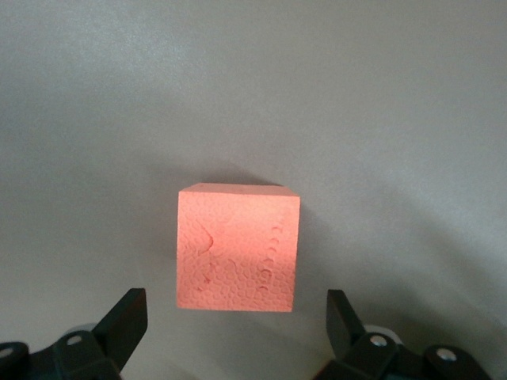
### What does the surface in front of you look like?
It is a plain, smooth grey surface with soft shadows on it.

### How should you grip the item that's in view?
Gently, by two opposite sides.

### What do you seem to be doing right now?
I seem to be lining up my open gripper to pick up a block.

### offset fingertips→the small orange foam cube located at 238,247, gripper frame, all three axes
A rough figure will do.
Right 0.00 m, then up 0.04 m, then back 0.01 m.

